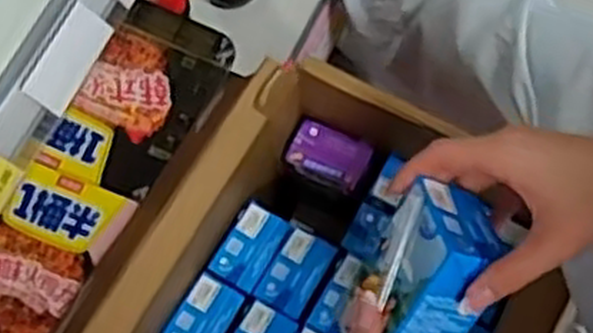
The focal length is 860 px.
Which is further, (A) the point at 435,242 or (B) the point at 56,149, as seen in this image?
(B) the point at 56,149

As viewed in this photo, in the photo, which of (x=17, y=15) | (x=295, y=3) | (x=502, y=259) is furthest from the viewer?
(x=295, y=3)

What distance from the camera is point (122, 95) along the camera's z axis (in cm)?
77.3

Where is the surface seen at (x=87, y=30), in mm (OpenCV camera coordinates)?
(-137, -90, 580)

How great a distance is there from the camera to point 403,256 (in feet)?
1.517

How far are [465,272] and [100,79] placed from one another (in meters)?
0.449

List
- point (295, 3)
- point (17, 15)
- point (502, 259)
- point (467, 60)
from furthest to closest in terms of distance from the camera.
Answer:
point (295, 3), point (17, 15), point (467, 60), point (502, 259)

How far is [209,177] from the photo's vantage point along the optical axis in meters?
0.655

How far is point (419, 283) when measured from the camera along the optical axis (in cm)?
44.3

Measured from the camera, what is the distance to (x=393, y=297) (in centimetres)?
46.3

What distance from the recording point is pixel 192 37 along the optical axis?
2.571 ft

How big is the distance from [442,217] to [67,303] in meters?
0.370

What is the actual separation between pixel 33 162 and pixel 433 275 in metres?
0.429

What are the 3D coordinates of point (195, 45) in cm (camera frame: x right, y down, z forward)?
(-9.0, -10.9, 78.1)

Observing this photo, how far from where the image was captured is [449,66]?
0.685 metres

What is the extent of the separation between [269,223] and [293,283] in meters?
0.052

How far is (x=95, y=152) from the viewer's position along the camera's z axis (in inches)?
29.53

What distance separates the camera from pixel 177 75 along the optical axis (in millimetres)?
777

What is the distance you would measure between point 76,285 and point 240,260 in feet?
0.452

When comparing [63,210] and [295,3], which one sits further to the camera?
[295,3]

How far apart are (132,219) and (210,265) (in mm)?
79

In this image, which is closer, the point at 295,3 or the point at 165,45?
the point at 165,45

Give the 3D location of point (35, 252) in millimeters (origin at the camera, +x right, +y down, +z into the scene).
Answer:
(-208, 68, 722)
